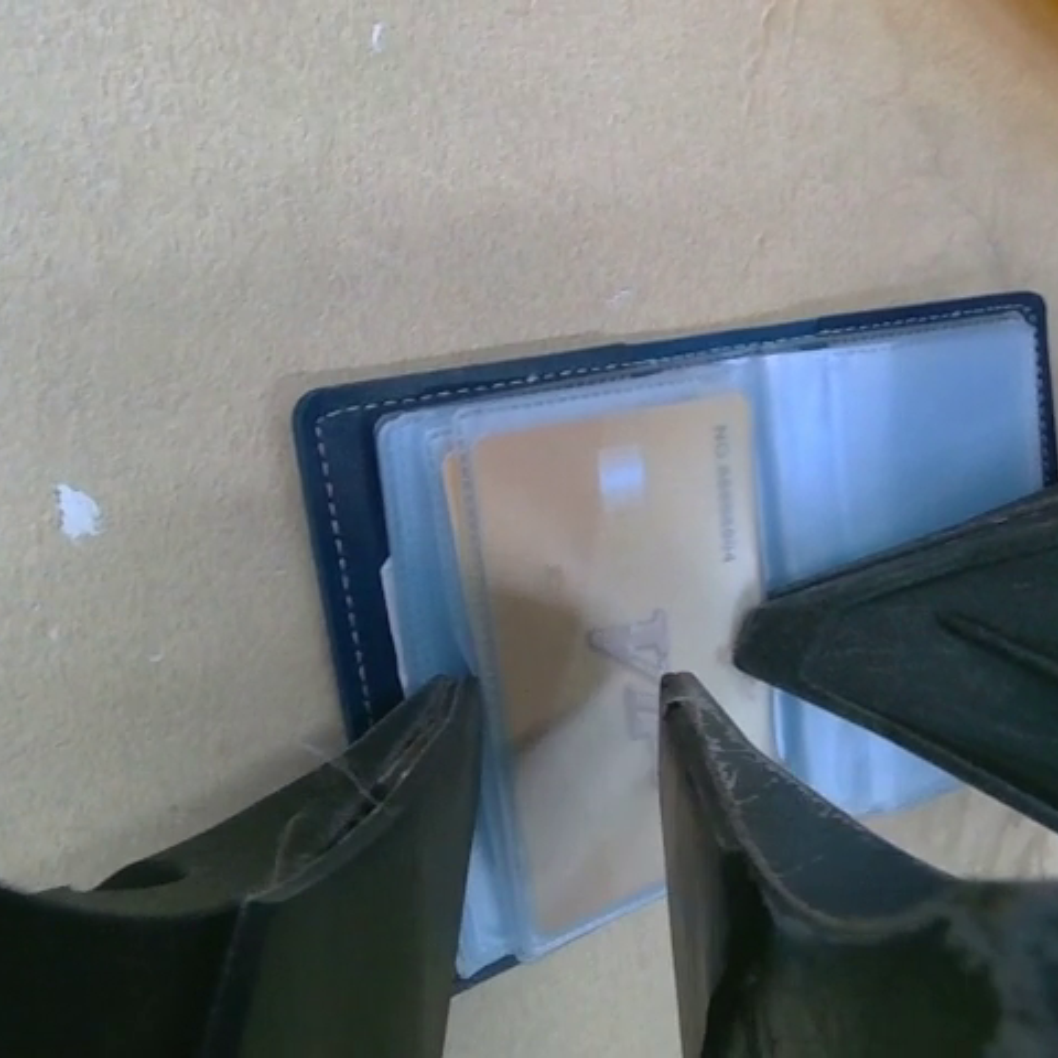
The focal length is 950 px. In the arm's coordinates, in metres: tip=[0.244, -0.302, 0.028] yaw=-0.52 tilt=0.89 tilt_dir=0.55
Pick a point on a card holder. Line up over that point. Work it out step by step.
Card holder: at (891, 397)
Where the gripper would land: (528, 680)
Offset right in the image: about 0.080 m
Offset up in the image: about 0.051 m
Image right, in the arm's axes = (cos(yaw), sin(yaw)) = (cos(-0.52), sin(-0.52)) = (0.868, -0.497)
Image up, in the arm's axes = (-sin(yaw), cos(yaw)) = (0.497, 0.868)
Move = offset right * image right + offset up * image up = 0.080 * (0.868, -0.497) + 0.051 * (0.497, 0.868) = (0.095, 0.005) m
Target = tip + move = (0.244, -0.302) + (0.095, 0.005) = (0.339, -0.297) m
Distance to move = sqrt(0.095^2 + 0.005^2) = 0.095 m
Lined up before the move (within 0.02 m)? 0.095 >= 0.02, so no
